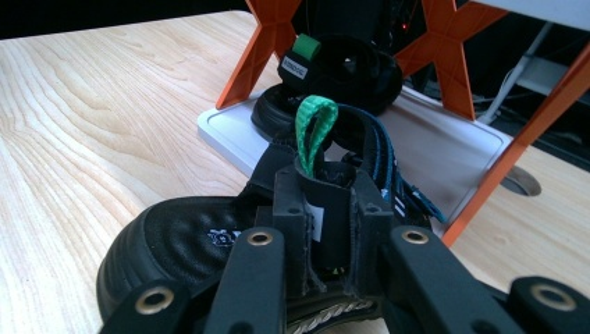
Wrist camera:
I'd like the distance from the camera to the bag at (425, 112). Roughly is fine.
I don't see the bag anywhere in the frame.

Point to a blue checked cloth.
I can't see the blue checked cloth here.

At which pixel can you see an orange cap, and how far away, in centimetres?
I don't see the orange cap anywhere in the frame.

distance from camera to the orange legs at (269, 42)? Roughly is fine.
30 centimeters.

